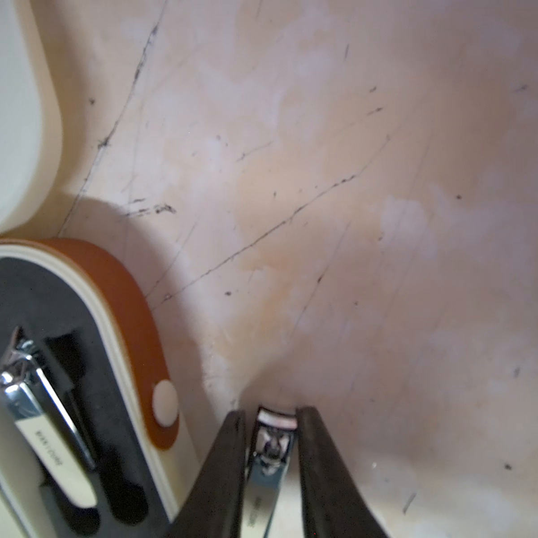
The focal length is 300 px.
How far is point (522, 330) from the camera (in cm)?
9.3
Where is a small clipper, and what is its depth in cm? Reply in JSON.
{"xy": [28, 395], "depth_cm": 8.5}
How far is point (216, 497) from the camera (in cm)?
6.3
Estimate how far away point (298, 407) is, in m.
0.10
